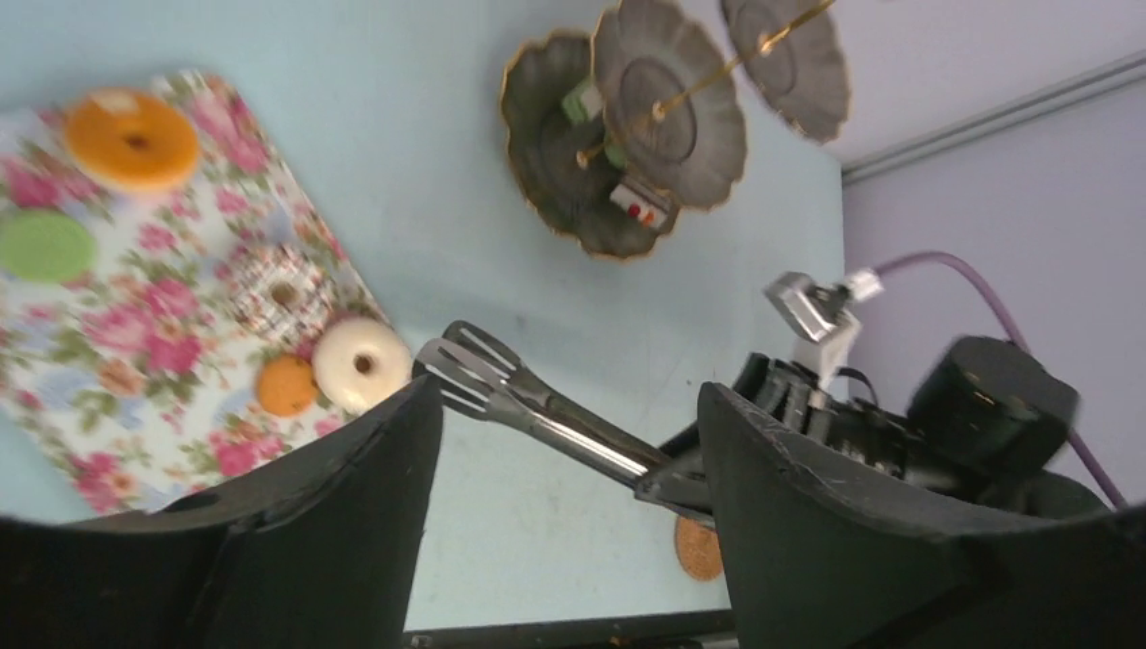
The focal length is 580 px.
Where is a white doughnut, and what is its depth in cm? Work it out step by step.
Location: (360, 361)
Edge pixels: (323, 391), (394, 334)
Size in the image = sqrt((394 - 323)^2 + (391 - 334)^2) = 91 px
Real size: about 6.5 cm
Distance from the camera = focal length * real size / size in the image = 580 * 6.5 / 91 = 41.4 cm
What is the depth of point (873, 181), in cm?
100.4
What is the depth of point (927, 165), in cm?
93.3
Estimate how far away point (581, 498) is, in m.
0.568
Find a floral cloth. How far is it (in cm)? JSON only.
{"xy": [133, 361], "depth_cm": 36.6}
